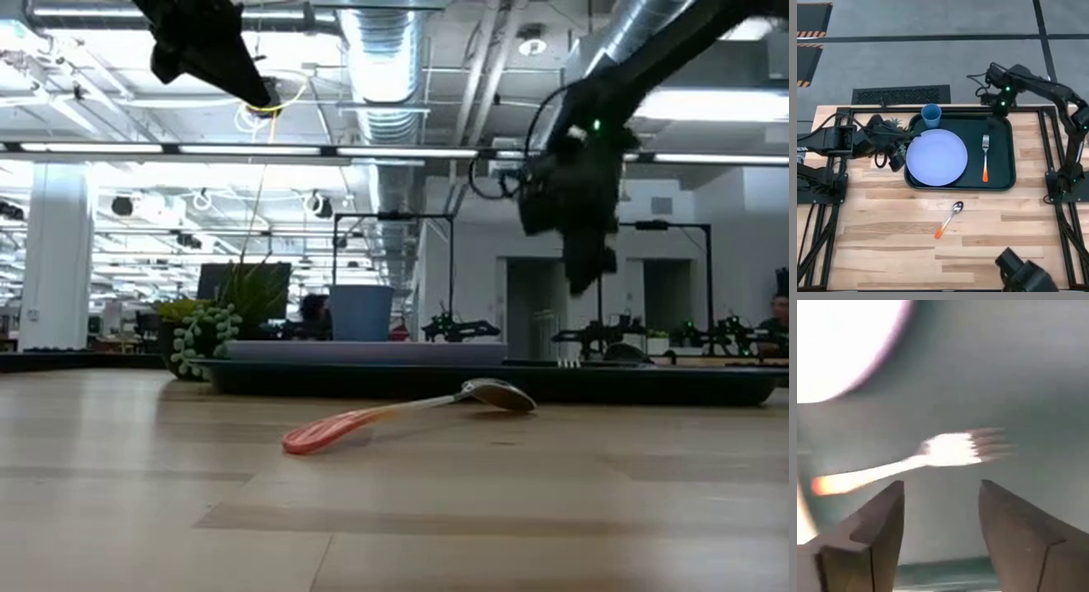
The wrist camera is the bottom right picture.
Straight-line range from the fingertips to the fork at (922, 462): 0.121 m.
